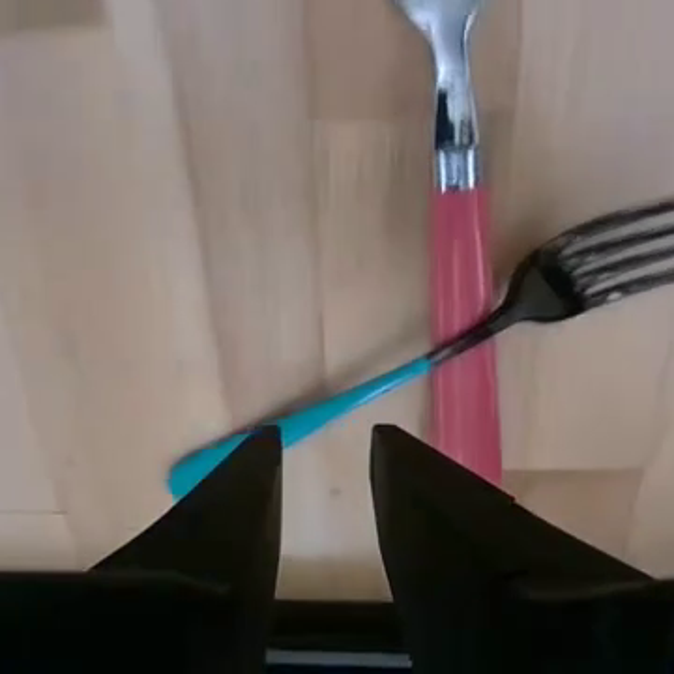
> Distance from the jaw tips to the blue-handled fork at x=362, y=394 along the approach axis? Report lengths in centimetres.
About 5.9cm along the axis.
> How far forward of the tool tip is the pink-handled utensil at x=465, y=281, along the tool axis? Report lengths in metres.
I'd say 0.050m.
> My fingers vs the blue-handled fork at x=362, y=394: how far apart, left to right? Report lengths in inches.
Just about 0.6in to the right.
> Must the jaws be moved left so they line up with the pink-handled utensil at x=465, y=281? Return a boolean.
False
